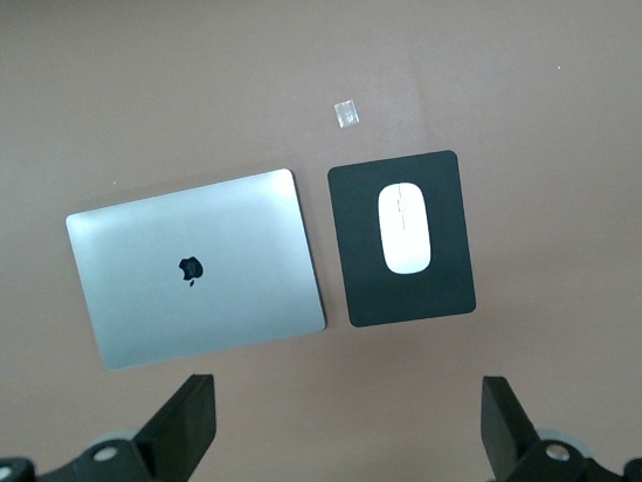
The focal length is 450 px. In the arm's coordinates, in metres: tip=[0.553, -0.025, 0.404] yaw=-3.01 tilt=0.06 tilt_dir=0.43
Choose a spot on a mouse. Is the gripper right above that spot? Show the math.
Mouse: pixel (404, 222)
Where the gripper would land: (389, 230)
Error right in the image ≈ 0.018 m
Error up in the image ≈ 0.010 m
Image right, in the arm's axes = (cos(yaw), sin(yaw)) = (cos(-3.01), sin(-3.01)) = (-0.991, -0.131)
Image up, in the arm's axes = (-sin(yaw), cos(yaw)) = (0.131, -0.991)
Move = error right * image right + error up * image up = 0.018 * (-0.991, -0.131) + 0.010 * (0.131, -0.991) = (-0.017, -0.012) m
Goal = tip + move = (0.553, -0.025) + (-0.017, -0.012) = (0.536, -0.037) m
Length of the move = sqrt((-0.017)^2 + (-0.012)^2) = 0.021 m
Lined up (within 0.02 m)? 0.021 >= 0.02, so no
